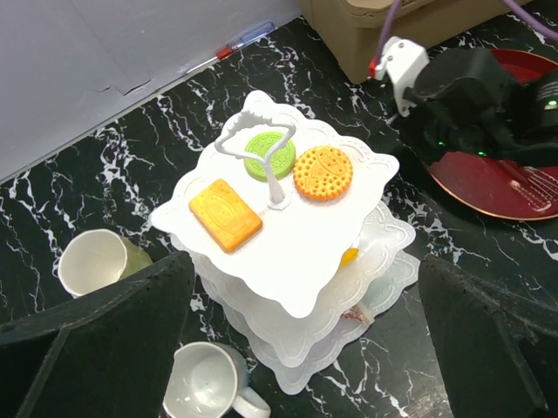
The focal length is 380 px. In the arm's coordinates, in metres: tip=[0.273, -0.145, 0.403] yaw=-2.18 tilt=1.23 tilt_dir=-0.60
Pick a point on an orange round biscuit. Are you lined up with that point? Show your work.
Orange round biscuit: pixel (323, 167)
Going straight down, the gripper lands at: (311, 299)
Gap right in the picture ≈ 0.011 m
Gap up in the picture ≈ 0.104 m
Picture right, in the arm's axes = (cos(yaw), sin(yaw)) = (cos(-2.18), sin(-2.18)) = (-0.572, -0.820)
Picture up, in the arm's axes = (-sin(yaw), cos(yaw)) = (0.820, -0.572)
Move = gap right × picture right + gap up × picture up = 0.011 × (-0.572, -0.820) + 0.104 × (0.820, -0.572) = (0.079, -0.069) m
Target = tip + move = (0.273, -0.145) + (0.079, -0.069) = (0.352, -0.214) m
Distance to move = √(0.079² + (-0.069)²) = 0.105 m
Lined up (within 0.02 m)? 0.105 ≥ 0.02, so no
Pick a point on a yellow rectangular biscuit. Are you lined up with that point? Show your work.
Yellow rectangular biscuit: pixel (226, 215)
Going straight down, the gripper lands at: (311, 299)
Gap right in the picture ≈ -0.066 m
Gap up in the picture ≈ 0.065 m
Picture right, in the arm's axes = (cos(yaw), sin(yaw)) = (cos(-2.18), sin(-2.18)) = (-0.572, -0.820)
Picture up, in the arm's axes = (-sin(yaw), cos(yaw)) = (0.820, -0.572)
Move = gap right × picture right + gap up × picture up = -0.066 × (-0.572, -0.820) + 0.065 × (0.820, -0.572) = (0.091, 0.017) m
Target = tip + move = (0.273, -0.145) + (0.091, 0.017) = (0.364, -0.128) m
Distance to move = √(0.091² + 0.017²) = 0.093 m
Lined up (within 0.02 m)? 0.093 ≥ 0.02, so no
